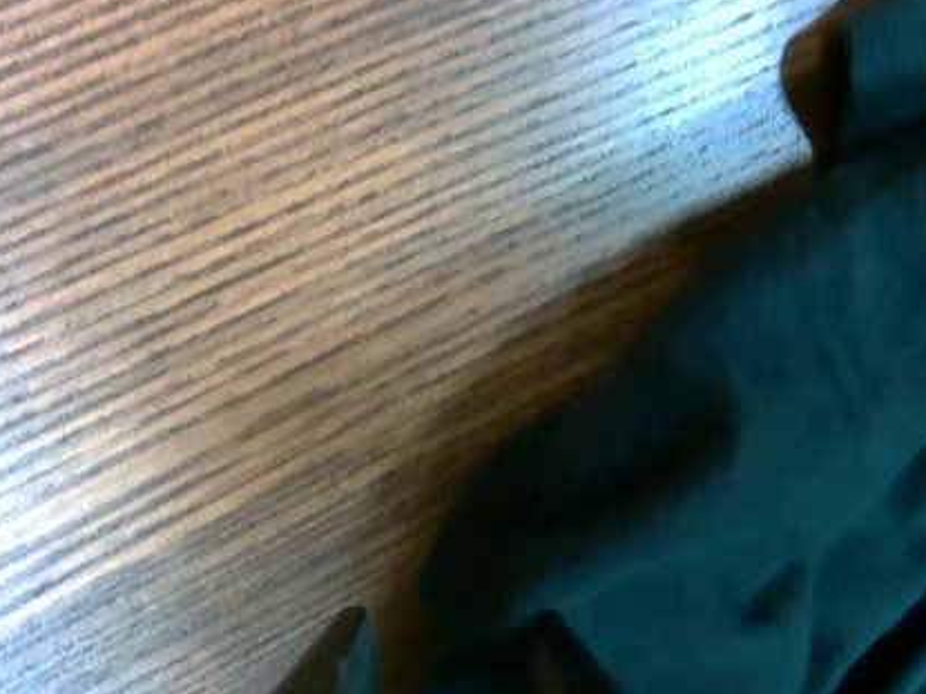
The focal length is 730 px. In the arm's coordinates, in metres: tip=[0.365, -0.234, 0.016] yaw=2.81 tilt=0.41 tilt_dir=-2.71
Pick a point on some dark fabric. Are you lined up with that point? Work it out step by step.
Dark fabric: pixel (828, 521)
Going straight down, the gripper lands at: (401, 561)
Gap right in the image ≈ 0.076 m
Gap up in the image ≈ 0.004 m
Image right, in the arm's axes = (cos(yaw), sin(yaw)) = (cos(2.81), sin(2.81)) = (-0.946, 0.326)
Image up, in the arm's axes = (-sin(yaw), cos(yaw)) = (-0.326, -0.946)
Move = gap right × image right + gap up × image up = 0.076 × (-0.946, 0.326) + 0.004 × (-0.326, -0.946) = (-0.073, 0.021) m
Target = tip + move = (0.365, -0.234) + (-0.073, 0.021) = (0.292, -0.213) m
Length of the move = √((-0.073)² + 0.021²) = 0.076 m
Lined up (within 0.02 m)? 0.076 ≥ 0.02, so no
